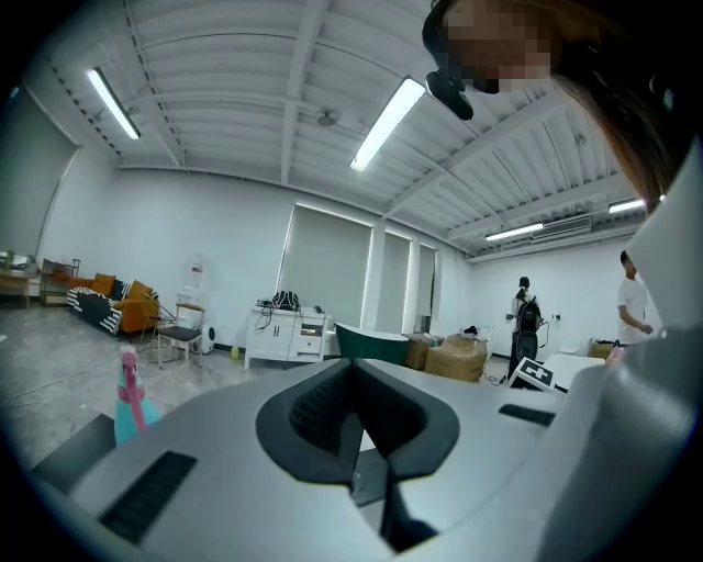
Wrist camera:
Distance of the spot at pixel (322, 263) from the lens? 3.40 metres
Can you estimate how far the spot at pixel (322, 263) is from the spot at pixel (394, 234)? 2.12 metres
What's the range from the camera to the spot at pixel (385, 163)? 2.42 metres
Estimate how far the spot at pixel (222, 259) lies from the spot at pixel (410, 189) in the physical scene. 3.79 metres
